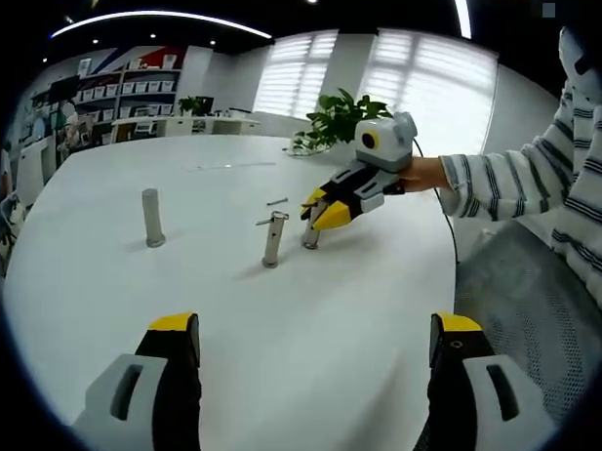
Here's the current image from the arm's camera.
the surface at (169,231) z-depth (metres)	0.229
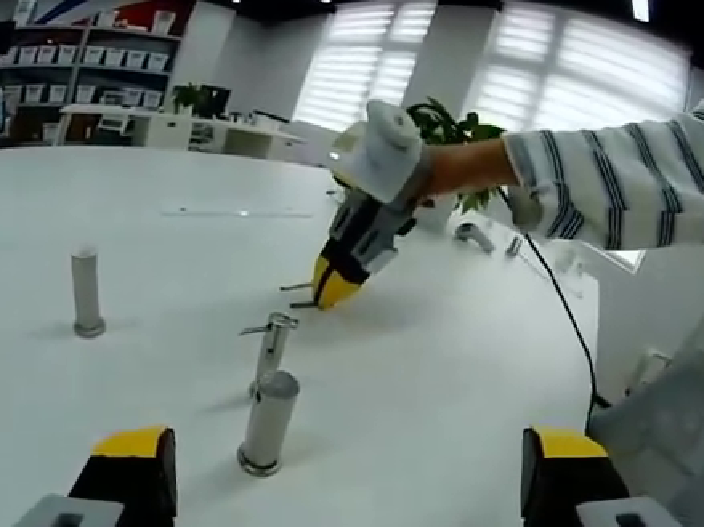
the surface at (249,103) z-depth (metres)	4.813
